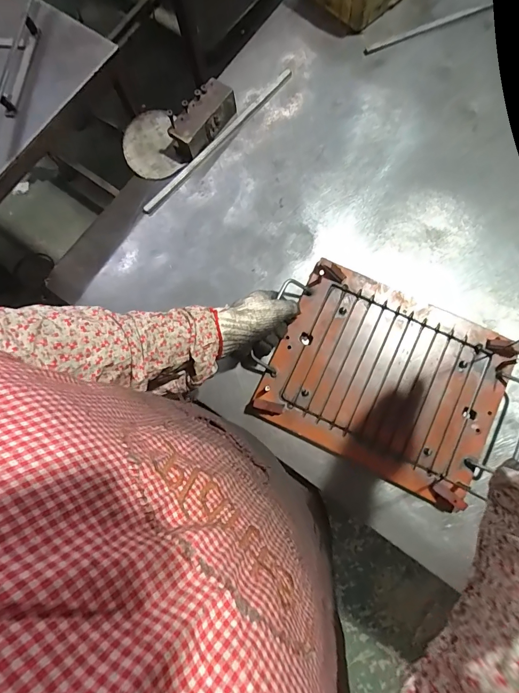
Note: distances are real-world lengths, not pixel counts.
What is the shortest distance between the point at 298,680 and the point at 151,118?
70.9cm

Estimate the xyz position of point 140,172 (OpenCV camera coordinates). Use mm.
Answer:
(-199, -293, 609)

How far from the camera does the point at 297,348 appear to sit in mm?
529

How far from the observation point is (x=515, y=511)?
254 millimetres

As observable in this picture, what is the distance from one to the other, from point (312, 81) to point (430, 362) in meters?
0.53

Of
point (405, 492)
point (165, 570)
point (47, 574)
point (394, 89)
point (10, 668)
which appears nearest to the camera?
point (10, 668)

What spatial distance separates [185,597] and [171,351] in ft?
0.87

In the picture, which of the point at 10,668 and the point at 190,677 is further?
the point at 190,677

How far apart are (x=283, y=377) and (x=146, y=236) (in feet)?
1.03

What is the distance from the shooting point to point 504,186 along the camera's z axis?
0.57 meters

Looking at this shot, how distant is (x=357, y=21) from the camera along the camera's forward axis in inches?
24.09

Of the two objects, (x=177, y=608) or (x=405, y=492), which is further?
(x=405, y=492)

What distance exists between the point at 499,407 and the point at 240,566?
0.46m

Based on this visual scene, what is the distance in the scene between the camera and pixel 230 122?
0.61m

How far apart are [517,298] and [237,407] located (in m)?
0.44

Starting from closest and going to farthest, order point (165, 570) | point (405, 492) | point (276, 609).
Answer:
point (165, 570) < point (276, 609) < point (405, 492)

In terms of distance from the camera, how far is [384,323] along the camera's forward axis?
0.52 m

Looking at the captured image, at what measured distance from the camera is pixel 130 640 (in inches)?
5.07

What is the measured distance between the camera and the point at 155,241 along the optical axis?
58.0cm

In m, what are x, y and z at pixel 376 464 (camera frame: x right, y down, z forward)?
(0.161, 0.160, 0.500)

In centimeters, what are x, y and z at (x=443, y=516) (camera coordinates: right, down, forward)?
(24.9, 22.7, 49.3)

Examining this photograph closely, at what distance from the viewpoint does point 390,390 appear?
0.51 metres
